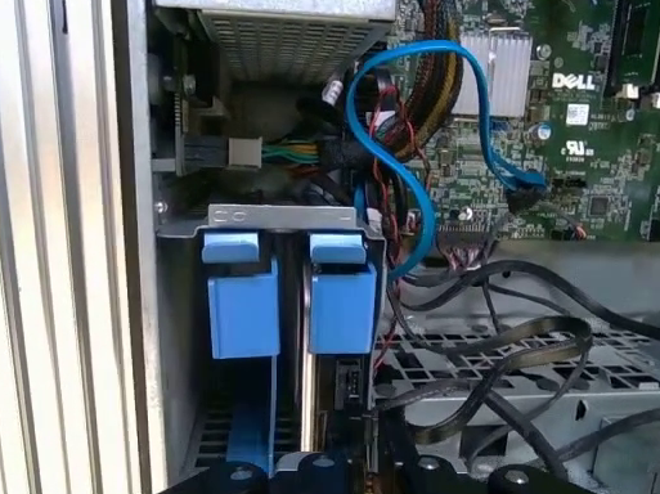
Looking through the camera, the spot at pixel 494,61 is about 28.4 cm away.
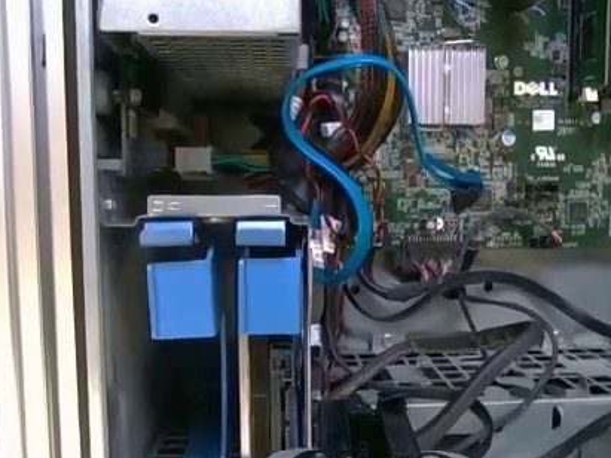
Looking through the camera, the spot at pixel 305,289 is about 20.3 cm away.
